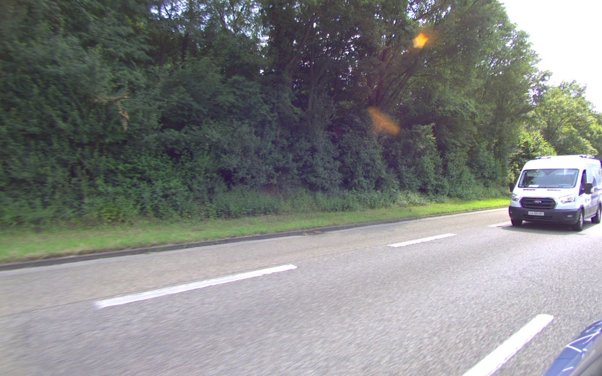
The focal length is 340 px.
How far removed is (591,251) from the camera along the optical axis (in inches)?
287

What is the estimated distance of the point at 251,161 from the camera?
13.2 metres

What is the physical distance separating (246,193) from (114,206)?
4614 millimetres

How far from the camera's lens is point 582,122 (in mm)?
53148

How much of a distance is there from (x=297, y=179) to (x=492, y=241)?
9469mm

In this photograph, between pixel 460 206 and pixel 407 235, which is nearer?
pixel 407 235

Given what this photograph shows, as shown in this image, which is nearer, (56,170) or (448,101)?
(56,170)

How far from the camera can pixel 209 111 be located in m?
13.7

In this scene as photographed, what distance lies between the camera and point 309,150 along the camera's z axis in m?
16.4

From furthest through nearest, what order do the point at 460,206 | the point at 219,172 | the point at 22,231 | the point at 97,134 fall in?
1. the point at 460,206
2. the point at 219,172
3. the point at 97,134
4. the point at 22,231

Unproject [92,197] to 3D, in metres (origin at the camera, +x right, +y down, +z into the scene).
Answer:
(-5.76, 0.25, 9.46)

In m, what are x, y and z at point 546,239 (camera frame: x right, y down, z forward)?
(6.39, 1.29, 8.84)

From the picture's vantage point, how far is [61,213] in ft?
29.2

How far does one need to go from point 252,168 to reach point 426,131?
13675 millimetres

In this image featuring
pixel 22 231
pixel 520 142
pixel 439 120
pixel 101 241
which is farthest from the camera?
pixel 520 142

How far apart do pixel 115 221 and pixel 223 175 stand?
5172mm

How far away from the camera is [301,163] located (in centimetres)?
1807

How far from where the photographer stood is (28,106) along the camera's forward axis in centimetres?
854

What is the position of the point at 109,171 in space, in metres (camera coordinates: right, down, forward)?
(-5.71, -0.47, 10.19)

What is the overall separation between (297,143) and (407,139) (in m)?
8.33

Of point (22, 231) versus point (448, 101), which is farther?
point (448, 101)

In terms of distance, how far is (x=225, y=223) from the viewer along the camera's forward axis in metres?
10.5

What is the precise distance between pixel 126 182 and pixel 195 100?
433cm
